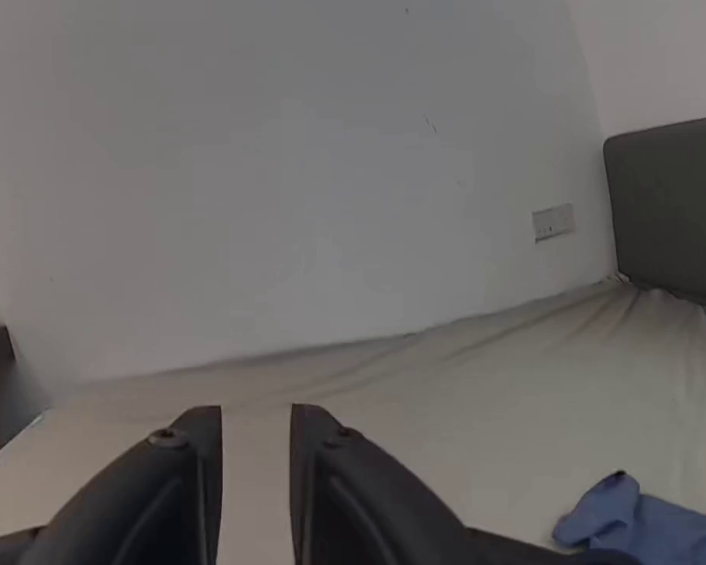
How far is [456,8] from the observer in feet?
4.246

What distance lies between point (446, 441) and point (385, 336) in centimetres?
64.3

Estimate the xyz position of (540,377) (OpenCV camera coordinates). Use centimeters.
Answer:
(44.9, 23.0, 99.4)

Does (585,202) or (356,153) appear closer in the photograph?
(356,153)

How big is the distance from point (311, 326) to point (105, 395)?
706 mm

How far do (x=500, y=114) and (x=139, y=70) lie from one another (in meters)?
1.220

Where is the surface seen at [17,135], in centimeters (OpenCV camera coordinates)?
(-116.4, -49.8, 116.3)

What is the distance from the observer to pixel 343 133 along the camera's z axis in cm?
132.3

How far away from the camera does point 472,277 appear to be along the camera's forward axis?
4.801ft

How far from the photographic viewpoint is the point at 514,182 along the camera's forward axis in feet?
4.679

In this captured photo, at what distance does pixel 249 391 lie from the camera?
1.194 metres

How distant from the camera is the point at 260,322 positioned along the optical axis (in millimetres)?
1398

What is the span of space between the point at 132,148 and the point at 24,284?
2.147ft

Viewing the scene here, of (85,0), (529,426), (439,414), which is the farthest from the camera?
(85,0)

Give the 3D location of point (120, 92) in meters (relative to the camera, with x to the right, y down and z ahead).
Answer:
(-0.745, -0.617, 1.196)

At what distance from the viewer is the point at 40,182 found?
121.1 cm

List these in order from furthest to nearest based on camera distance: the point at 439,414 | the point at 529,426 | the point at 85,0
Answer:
the point at 85,0
the point at 439,414
the point at 529,426

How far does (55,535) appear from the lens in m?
0.053

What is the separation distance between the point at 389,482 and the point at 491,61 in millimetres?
1555

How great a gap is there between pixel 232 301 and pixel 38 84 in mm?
1042

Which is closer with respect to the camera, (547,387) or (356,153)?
(547,387)

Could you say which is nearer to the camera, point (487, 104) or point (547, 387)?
point (547, 387)

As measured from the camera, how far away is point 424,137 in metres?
1.359
